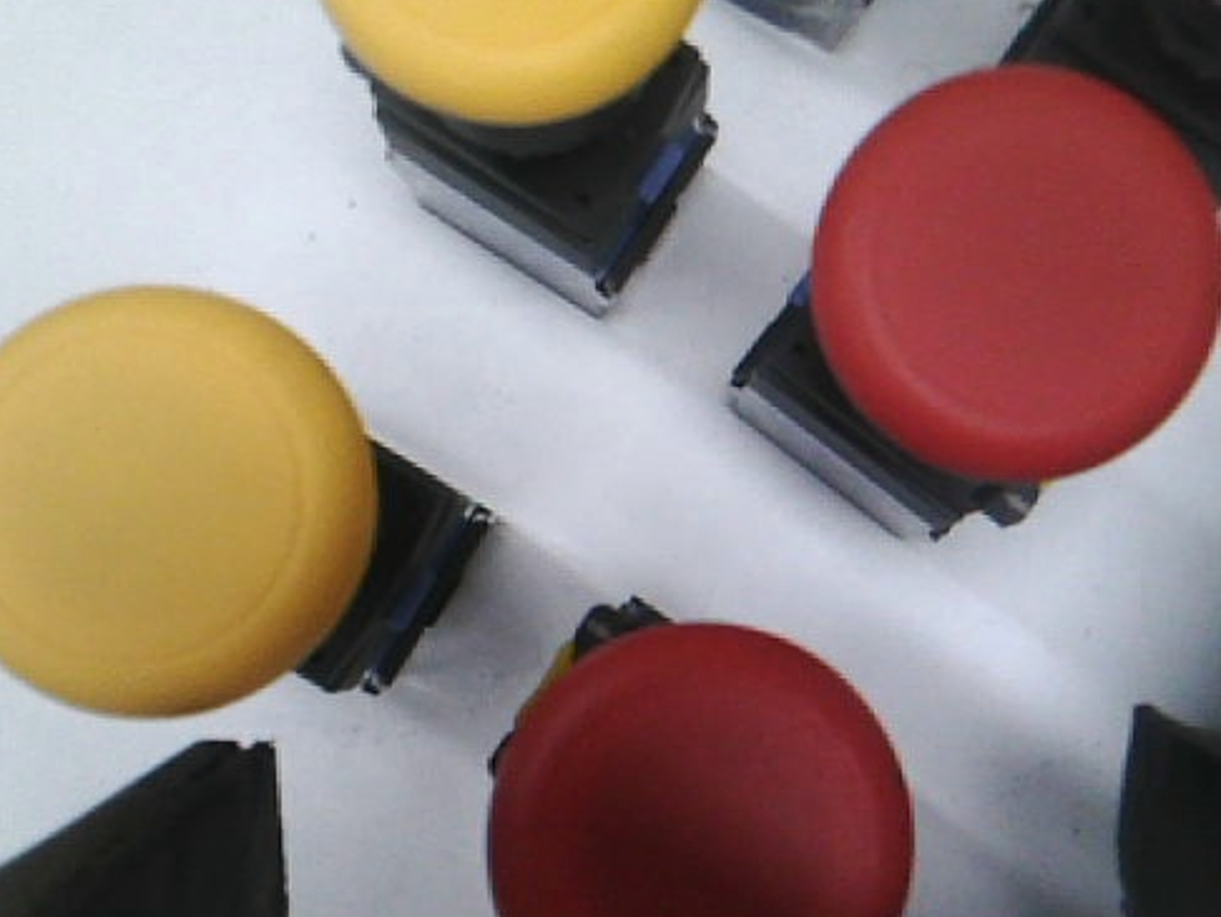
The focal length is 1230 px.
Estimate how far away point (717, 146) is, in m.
0.189
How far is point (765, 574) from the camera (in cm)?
18.5
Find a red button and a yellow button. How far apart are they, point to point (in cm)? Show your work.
Red button: at (702, 837), depth: about 10.8 cm
Yellow button: at (154, 506), depth: about 10.7 cm
Gap across the image: about 5.6 cm
Depth gap = 10.8 - 10.7 = 0.1 cm
Straight-line distance = sqrt(gap across the image^2 + depth gap^2) = sqrt(5.6^2 + 0.1^2) = 5.6 cm
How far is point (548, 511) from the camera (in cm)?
18.5
